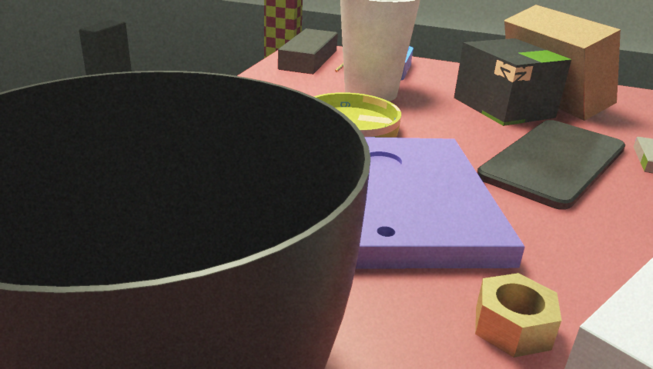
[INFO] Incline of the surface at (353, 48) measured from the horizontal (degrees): 83
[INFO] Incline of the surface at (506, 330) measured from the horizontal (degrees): 90
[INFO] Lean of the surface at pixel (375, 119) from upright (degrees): 90
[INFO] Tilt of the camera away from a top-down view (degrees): 61
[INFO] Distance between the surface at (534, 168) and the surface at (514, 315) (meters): 0.20
